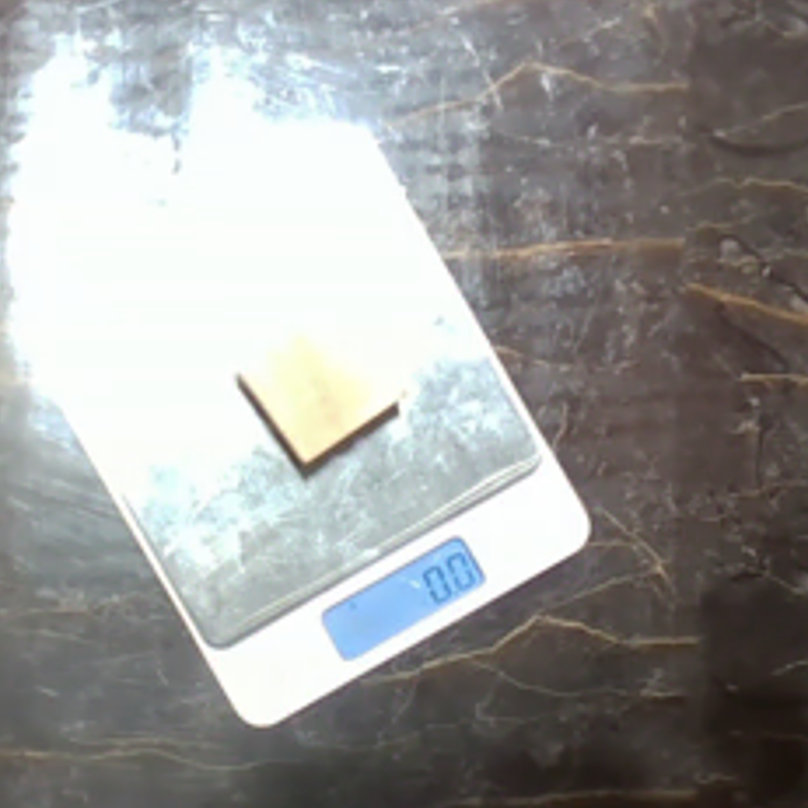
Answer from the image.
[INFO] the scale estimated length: 17.4 centimetres
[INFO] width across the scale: 10.6 centimetres
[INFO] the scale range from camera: 42.0 centimetres
